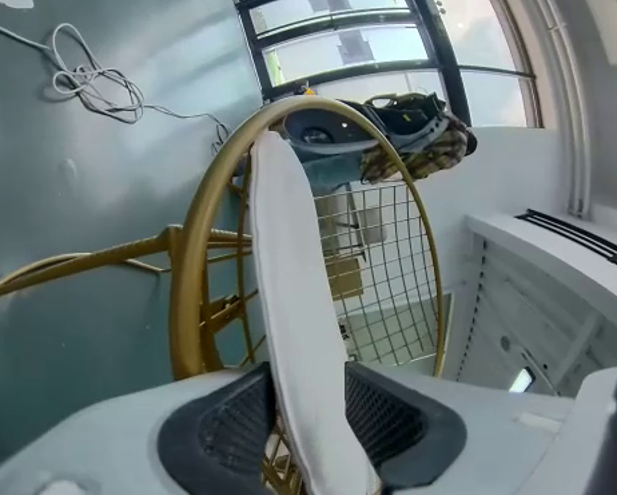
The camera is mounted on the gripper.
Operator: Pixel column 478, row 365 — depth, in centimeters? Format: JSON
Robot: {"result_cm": 246.7}
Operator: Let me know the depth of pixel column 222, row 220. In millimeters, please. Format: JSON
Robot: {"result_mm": 975}
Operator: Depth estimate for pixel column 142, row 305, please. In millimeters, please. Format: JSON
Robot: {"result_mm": 409}
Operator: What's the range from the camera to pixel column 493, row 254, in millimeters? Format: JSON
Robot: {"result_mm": 2145}
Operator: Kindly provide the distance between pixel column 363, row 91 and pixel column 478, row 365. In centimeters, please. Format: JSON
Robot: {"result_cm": 447.5}
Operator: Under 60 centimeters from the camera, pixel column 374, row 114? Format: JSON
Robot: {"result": false}
